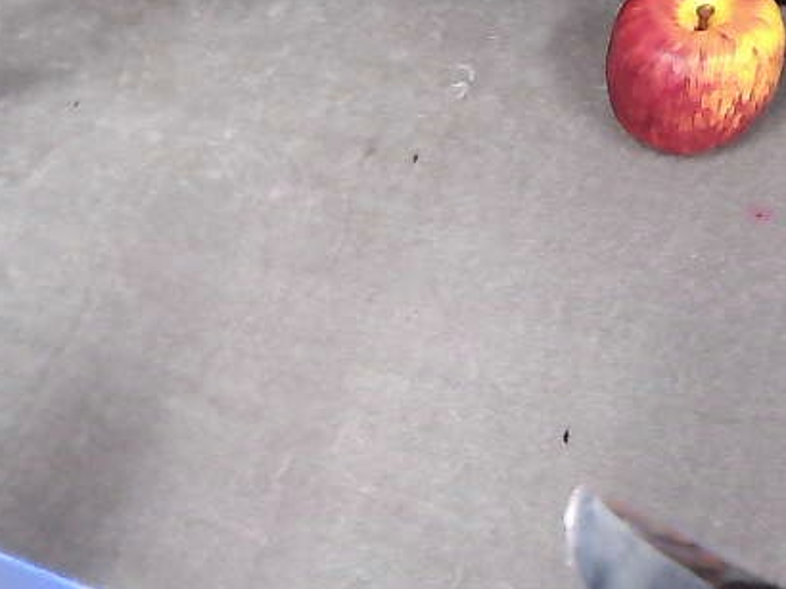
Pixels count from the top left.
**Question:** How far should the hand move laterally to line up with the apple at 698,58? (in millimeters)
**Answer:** 169 mm to the right

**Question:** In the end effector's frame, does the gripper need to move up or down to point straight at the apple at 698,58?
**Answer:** up

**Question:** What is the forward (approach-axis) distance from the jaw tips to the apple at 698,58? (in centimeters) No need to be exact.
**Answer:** 25 cm

